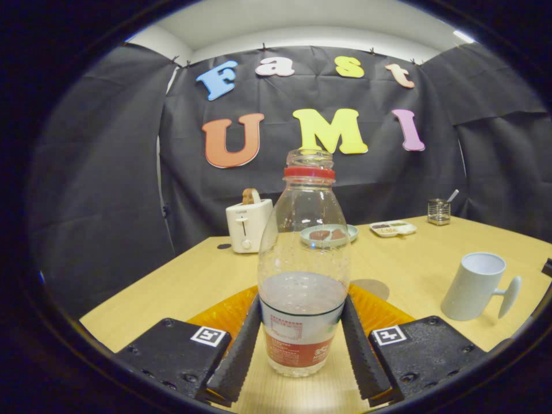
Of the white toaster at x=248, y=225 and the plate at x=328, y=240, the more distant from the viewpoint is the white toaster.
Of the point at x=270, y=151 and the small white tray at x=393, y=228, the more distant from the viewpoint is the point at x=270, y=151.
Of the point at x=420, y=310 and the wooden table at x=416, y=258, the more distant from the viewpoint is the wooden table at x=416, y=258.
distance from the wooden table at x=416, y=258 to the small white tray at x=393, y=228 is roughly 25 cm
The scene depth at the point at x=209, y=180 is 85 cm.
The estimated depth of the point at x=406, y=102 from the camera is 77 cm.
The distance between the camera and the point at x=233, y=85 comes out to 85 cm.
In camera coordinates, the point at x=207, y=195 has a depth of 85 cm.
